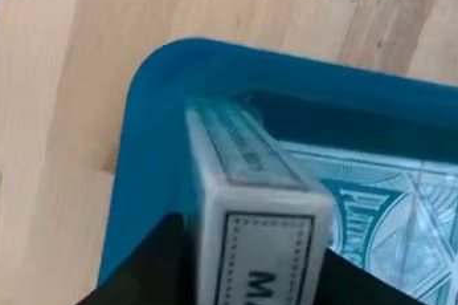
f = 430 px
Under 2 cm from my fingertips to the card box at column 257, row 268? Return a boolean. false
